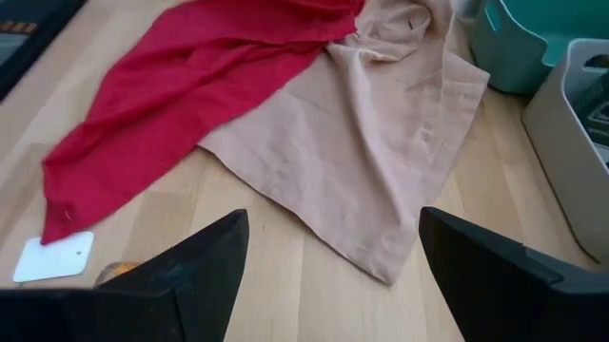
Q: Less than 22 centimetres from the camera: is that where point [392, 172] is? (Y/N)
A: N.
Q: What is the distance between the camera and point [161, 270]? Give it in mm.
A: About 65 millimetres.
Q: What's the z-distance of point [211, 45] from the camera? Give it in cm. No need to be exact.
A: About 36 centimetres.
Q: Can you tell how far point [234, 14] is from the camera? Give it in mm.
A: About 396 millimetres.
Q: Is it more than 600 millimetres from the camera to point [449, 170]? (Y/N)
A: N.
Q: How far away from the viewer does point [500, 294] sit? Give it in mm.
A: About 69 millimetres.
